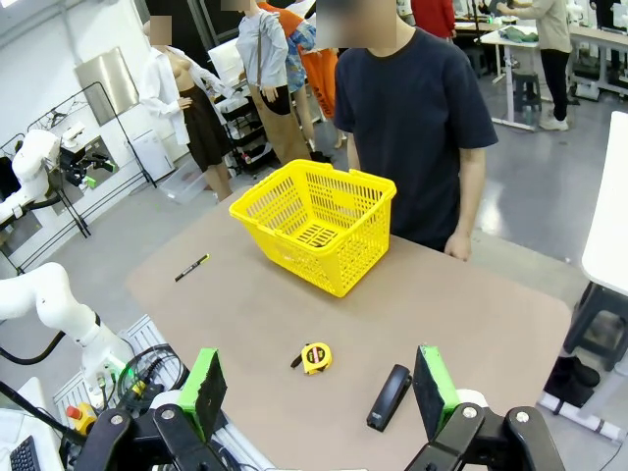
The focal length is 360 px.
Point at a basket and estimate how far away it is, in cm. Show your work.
Location: (317, 218)
Edges: (260, 181), (385, 251)
Apparent size = sqrt((385 - 260)**2 + (251 - 181)**2) = 143 px
Real size ~ 37.1 cm
Depth = focal length * real size / apparent size = 360 * 37.1 / 143 = 93.4 cm
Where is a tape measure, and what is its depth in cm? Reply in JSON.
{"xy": [315, 357], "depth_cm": 68.4}
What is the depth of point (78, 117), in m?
3.353
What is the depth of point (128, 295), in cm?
254.5
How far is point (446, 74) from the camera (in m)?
0.712
